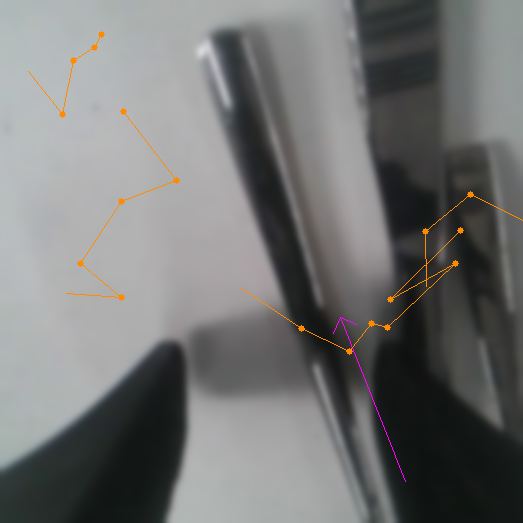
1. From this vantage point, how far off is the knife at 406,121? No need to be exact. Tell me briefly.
Roughly 4 in from the viewpoint.
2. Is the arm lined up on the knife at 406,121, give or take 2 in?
nope
